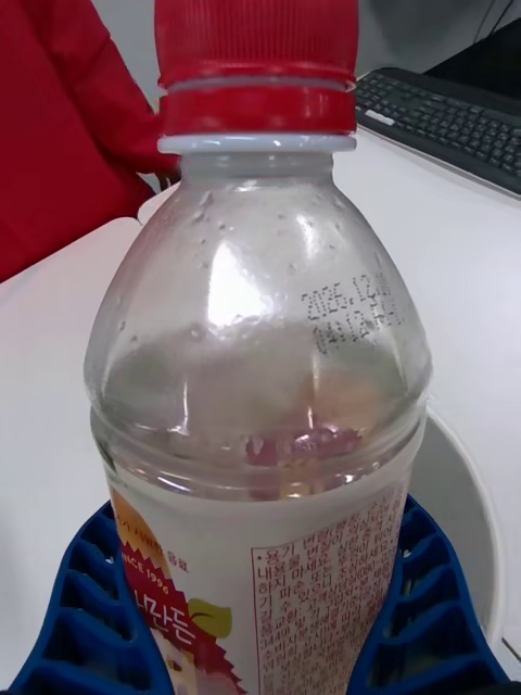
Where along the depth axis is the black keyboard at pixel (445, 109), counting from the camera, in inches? approximately 28 in
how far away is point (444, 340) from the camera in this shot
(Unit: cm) approximately 52 cm
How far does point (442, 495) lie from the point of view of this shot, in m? approximately 0.26 m
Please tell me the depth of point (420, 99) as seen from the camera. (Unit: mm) approximately 742 mm
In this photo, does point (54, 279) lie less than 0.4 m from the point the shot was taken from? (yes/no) no
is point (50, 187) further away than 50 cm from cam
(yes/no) yes
